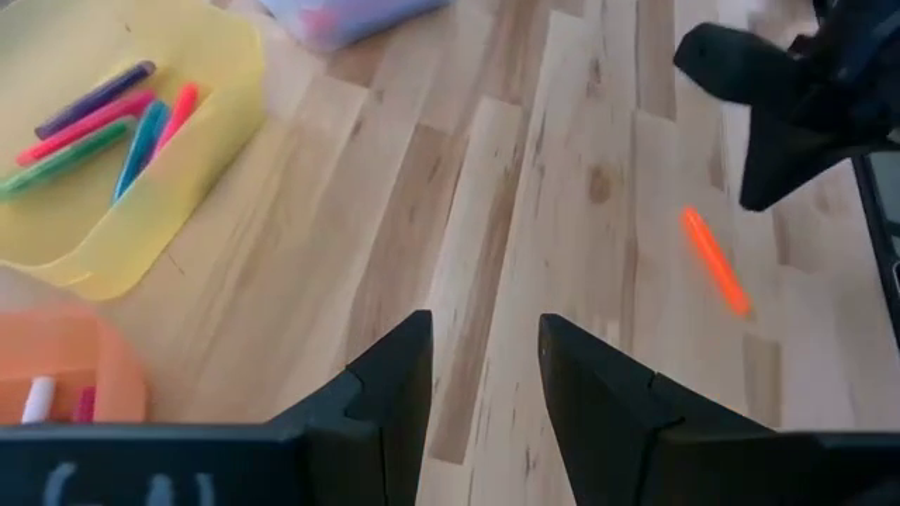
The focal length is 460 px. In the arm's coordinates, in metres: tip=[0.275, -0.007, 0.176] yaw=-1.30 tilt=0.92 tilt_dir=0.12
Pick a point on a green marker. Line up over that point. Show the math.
Green marker: at (38, 174)
Spot straight below the gripper: (413, 450)
Error right in the picture ~ -0.236 m
Error up in the picture ~ 0.142 m
Picture right, in the arm's axes = (cos(yaw), sin(yaw)) = (cos(-1.30), sin(-1.30)) = (0.267, -0.964)
Picture up, in the arm's axes = (-sin(yaw), cos(yaw)) = (0.964, 0.267)
Move = error right * picture right + error up * picture up = -0.236 * (0.267, -0.964) + 0.142 * (0.964, 0.267) = (0.074, 0.265) m
New position = tip + move = (0.275, -0.007) + (0.074, 0.265) = (0.349, 0.258) m
Distance to move = sqrt(0.074**2 + 0.265**2) = 0.275 m
Already lined up (within 0.02 m)? 0.275 >= 0.02, so no
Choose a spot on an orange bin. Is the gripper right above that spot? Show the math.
Orange bin: at (61, 343)
Spot straight below the gripper: (413, 450)
Error right in the picture ~ -0.173 m
Error up in the picture ~ 0.036 m
Picture right, in the arm's axes = (cos(yaw), sin(yaw)) = (cos(-1.30), sin(-1.30)) = (0.267, -0.964)
Picture up, in the arm's axes = (-sin(yaw), cos(yaw)) = (0.964, 0.267)
Move = error right * picture right + error up * picture up = -0.173 * (0.267, -0.964) + 0.036 * (0.964, 0.267) = (-0.011, 0.176) m
New position = tip + move = (0.275, -0.007) + (-0.011, 0.176) = (0.264, 0.169) m
Distance to move = sqrt((-0.011)**2 + 0.176**2) = 0.176 m
Lined up (within 0.02 m)? 0.176 >= 0.02, so no
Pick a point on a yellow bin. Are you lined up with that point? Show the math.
Yellow bin: at (86, 243)
Spot straight below the gripper: (413, 450)
Error right in the picture ~ -0.163 m
Error up in the picture ~ 0.072 m
Picture right, in the arm's axes = (cos(yaw), sin(yaw)) = (cos(-1.30), sin(-1.30)) = (0.267, -0.964)
Picture up, in the arm's axes = (-sin(yaw), cos(yaw)) = (0.964, 0.267)
Move = error right * picture right + error up * picture up = -0.163 * (0.267, -0.964) + 0.072 * (0.964, 0.267) = (0.026, 0.176) m
New position = tip + move = (0.275, -0.007) + (0.026, 0.176) = (0.301, 0.169) m
Distance to move = sqrt(0.026**2 + 0.176**2) = 0.178 m
Lined up (within 0.02 m)? 0.178 >= 0.02, so no
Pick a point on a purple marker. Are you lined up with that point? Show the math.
Purple marker: at (104, 93)
Spot straight below the gripper: (413, 450)
Error right in the picture ~ -0.220 m
Error up in the picture ~ 0.209 m
Picture right, in the arm's axes = (cos(yaw), sin(yaw)) = (cos(-1.30), sin(-1.30)) = (0.267, -0.964)
Picture up, in the arm's axes = (-sin(yaw), cos(yaw)) = (0.964, 0.267)
Move = error right * picture right + error up * picture up = -0.220 * (0.267, -0.964) + 0.209 * (0.964, 0.267) = (0.143, 0.268) m
New position = tip + move = (0.275, -0.007) + (0.143, 0.268) = (0.418, 0.261) m
Distance to move = sqrt(0.143**2 + 0.268**2) = 0.304 m
Lined up (within 0.02 m)? 0.304 >= 0.02, so no
